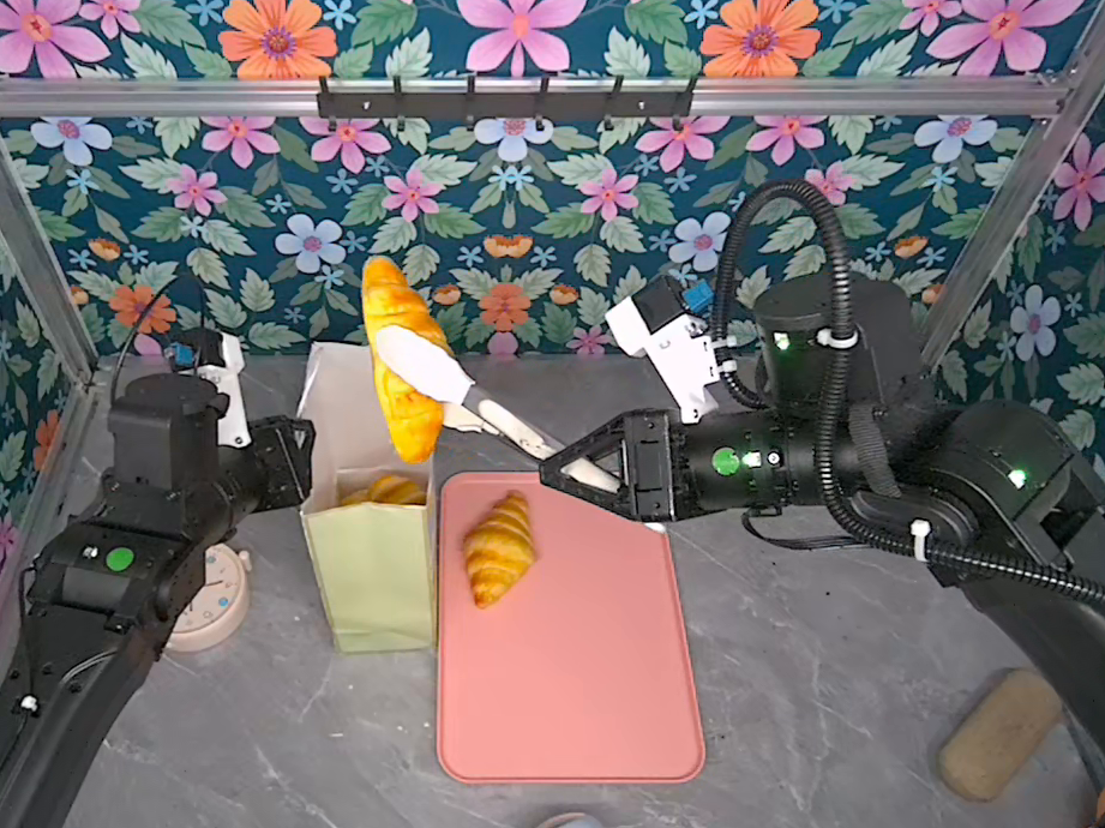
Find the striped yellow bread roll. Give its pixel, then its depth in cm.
(389, 489), 94.9 cm
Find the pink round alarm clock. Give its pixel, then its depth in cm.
(211, 619), 95.1 cm
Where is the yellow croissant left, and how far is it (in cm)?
(499, 545), 98.5 cm
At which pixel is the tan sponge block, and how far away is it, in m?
(974, 759), 0.864 m
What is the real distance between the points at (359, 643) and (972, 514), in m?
0.661
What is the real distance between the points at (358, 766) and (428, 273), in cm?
62.0
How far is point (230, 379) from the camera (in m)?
0.662
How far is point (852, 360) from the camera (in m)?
0.424
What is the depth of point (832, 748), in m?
0.893
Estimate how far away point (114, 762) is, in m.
0.891
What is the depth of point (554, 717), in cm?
91.1
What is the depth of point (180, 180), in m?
1.049
